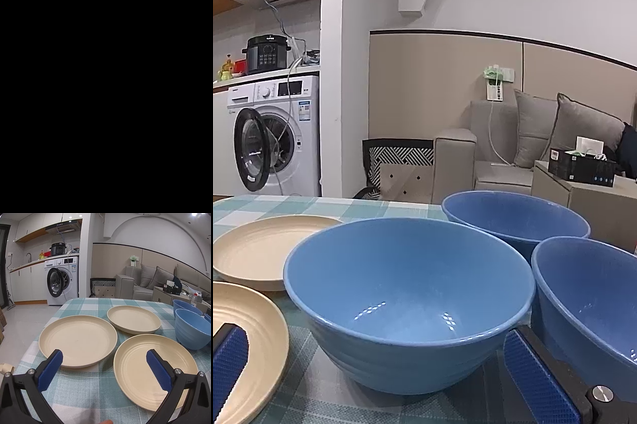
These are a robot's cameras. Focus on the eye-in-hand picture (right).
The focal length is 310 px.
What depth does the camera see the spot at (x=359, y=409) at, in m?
approx. 0.173 meters
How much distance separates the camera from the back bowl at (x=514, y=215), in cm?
approx. 39.5 centimeters
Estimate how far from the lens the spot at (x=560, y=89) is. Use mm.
approx. 1870 millimeters
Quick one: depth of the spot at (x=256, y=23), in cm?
approx. 192.0 centimeters
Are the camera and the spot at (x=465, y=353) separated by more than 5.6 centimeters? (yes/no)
yes
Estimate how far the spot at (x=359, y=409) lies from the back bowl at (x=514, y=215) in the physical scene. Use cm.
approx. 30.0 centimeters
